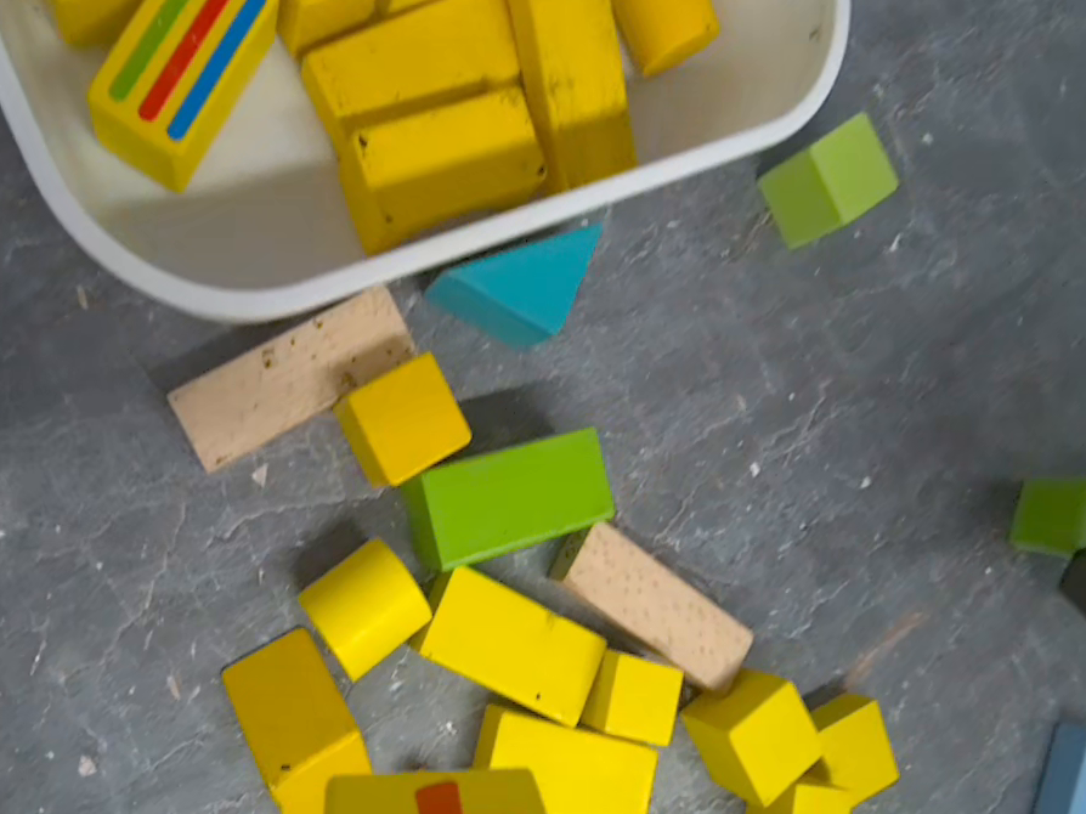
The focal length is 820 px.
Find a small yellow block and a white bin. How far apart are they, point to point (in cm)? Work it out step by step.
Small yellow block: at (297, 721), depth ≈ 23.6 cm
White bin: at (248, 249), depth ≈ 25.4 cm
Difference in the image plane ≈ 13.4 cm
Depth difference = 25.4 - 23.6 = 1.8 cm
Straight-line distance = √(difference in the image plane² + depth difference²) = √(13.4² + 1.8²) = 13.5 cm
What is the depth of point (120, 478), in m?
0.24
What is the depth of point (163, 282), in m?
0.19
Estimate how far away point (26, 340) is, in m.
0.24
